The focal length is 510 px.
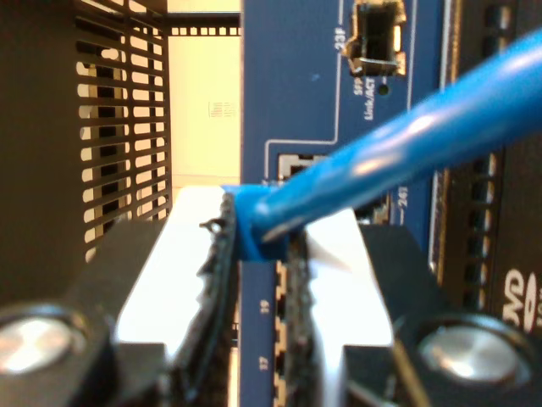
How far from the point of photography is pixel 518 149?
4.24 inches

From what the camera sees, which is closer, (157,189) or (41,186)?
(41,186)

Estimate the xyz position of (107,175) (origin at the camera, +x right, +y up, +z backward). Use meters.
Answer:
(-0.129, 0.020, -0.394)

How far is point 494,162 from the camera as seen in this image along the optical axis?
0.356 feet

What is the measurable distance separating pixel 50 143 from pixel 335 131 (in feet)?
0.815

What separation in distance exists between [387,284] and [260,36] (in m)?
0.068

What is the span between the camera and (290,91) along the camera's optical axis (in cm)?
12.0

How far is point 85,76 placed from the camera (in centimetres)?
35.4

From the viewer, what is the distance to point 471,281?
0.111 meters

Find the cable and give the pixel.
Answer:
(399, 144)

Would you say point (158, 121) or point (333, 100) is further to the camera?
point (158, 121)

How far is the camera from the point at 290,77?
0.392ft

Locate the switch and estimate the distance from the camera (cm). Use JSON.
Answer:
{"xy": [339, 110], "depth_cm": 12.0}

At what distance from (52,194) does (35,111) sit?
52 millimetres

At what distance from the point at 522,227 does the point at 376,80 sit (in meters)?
0.045

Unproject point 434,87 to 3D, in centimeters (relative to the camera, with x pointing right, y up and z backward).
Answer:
(3.6, 2.6, -11.8)

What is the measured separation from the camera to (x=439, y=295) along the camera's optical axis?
0.075 metres

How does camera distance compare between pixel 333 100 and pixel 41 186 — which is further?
pixel 41 186

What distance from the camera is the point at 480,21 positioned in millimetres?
106
